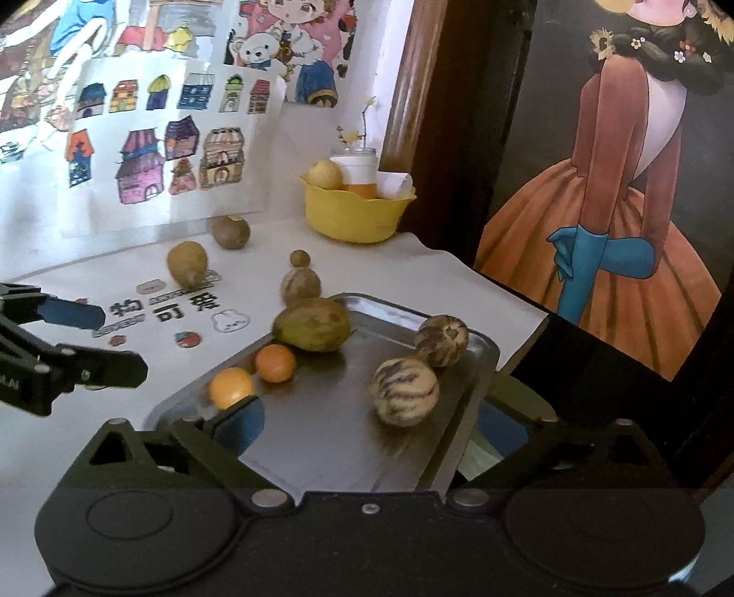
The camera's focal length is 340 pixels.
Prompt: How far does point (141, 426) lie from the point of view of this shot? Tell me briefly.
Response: I'd estimate 21.1 cm.

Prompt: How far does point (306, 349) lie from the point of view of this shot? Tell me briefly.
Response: I'd estimate 31.3 cm.

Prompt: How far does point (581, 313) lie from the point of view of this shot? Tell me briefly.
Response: I'd estimate 68.6 cm.

